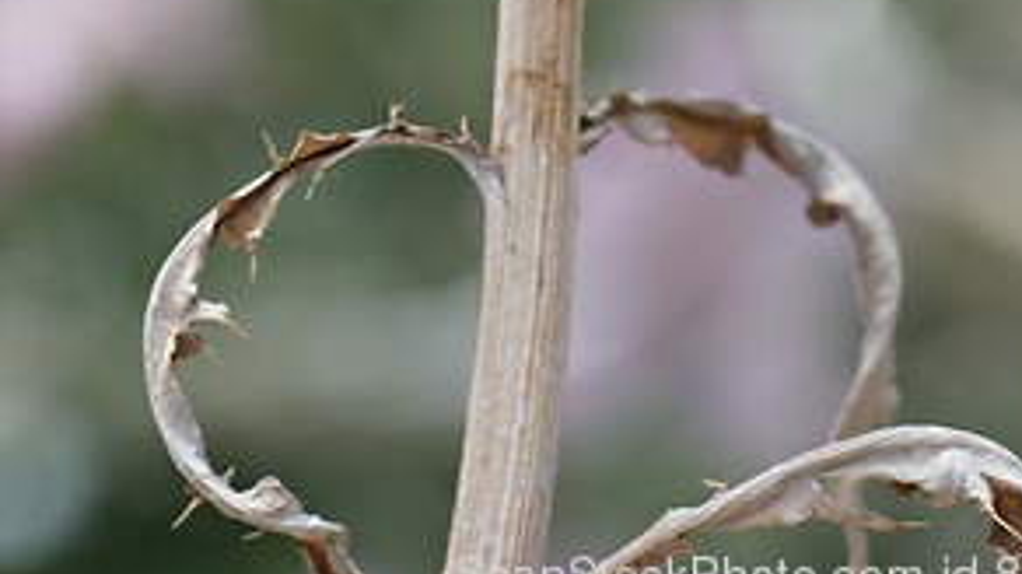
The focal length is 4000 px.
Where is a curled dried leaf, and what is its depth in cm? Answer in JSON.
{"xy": [824, 208], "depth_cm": 47.6}
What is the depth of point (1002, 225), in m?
0.691
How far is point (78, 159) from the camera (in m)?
0.714
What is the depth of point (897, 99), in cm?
70.7
